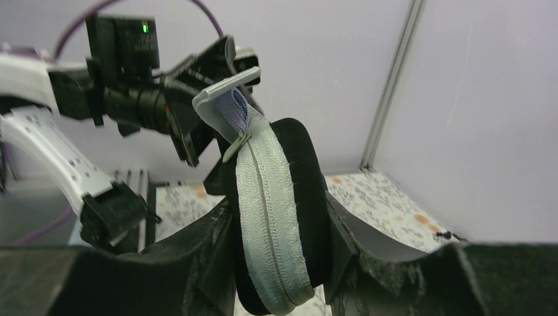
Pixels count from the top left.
distance the umbrella near 237,114 and the surface at 88,125
[a] 436 mm [b] 712 mm
b

distance the surface at 419,153 and the surface at 441,243
[a] 162 mm [b] 263 mm [c] 100 mm [d] 61 mm
b

distance the surface at 293,239 and the surface at 459,176
[a] 759 mm [b] 1144 mm
a

distance the surface at 476,105 and the surface at 100,179
[a] 494 mm [b] 306 mm [c] 799 mm [d] 1291 mm
c

What's the depth to the umbrella near 237,114?
[a] 68 mm [b] 120 mm
b

The surface at 100,179 — depth?
[a] 2909 mm [b] 839 mm [c] 1562 mm [d] 451 mm
d

Give me the range from the camera to the surface at 293,239.
[a] 204 mm [b] 106 mm
b

